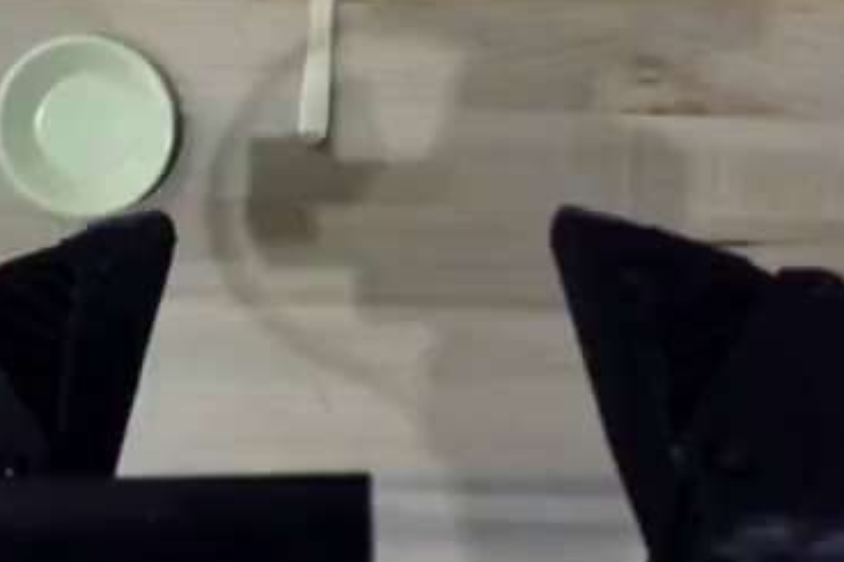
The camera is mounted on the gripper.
* **estimated depth of the yellow-green plate (centimetres):** 37.3
* **the yellow-green plate real width (centimetres):** 8.1
* **point-to-point distance the yellow-green plate at [88, 122]–the spoon at [319, 12] (centimetres):** 11.4
